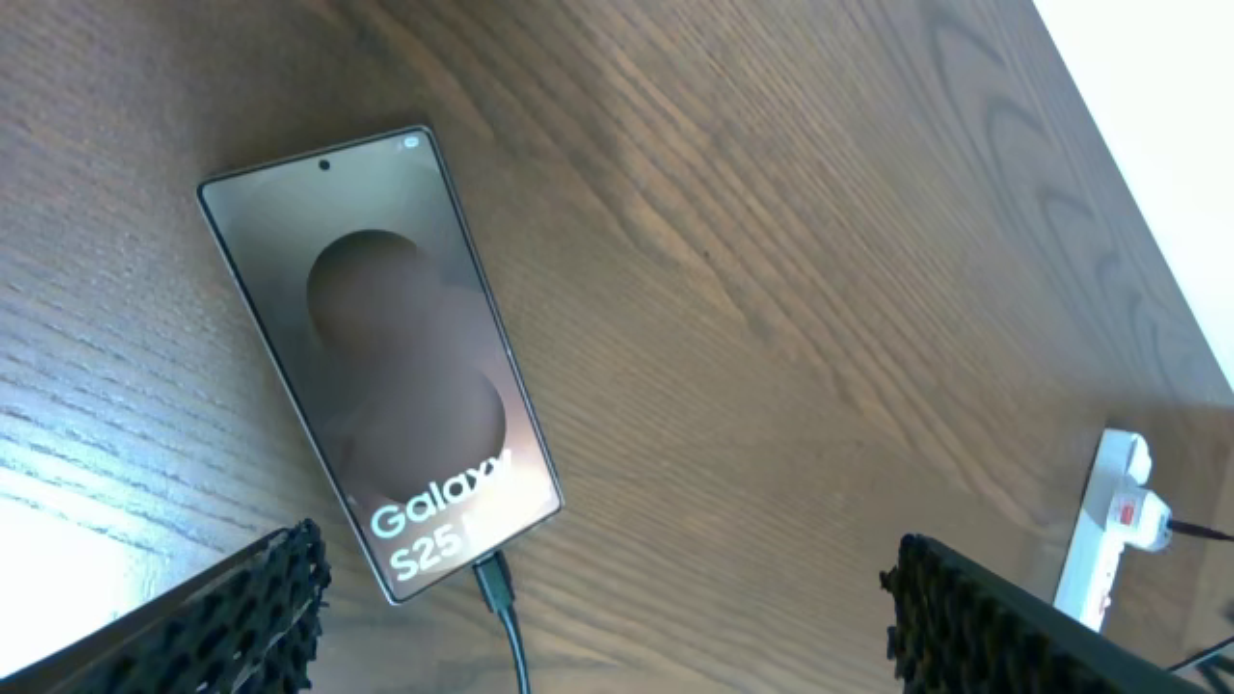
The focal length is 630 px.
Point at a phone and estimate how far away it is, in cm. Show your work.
Location: (336, 220)
Edges: (309, 155), (495, 549)
Span in the image = √((495 − 309)² + (549 − 155)²) = 436 px
True span ≈ 16.0 cm
Depth = focal length × true span / span in the image = 630 × 16.0 / 436 = 23.1 cm
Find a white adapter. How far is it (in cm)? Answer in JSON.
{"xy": [1125, 511], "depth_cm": 57.9}
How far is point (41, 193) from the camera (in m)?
0.177
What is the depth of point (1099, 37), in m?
0.484
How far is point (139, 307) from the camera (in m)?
0.191
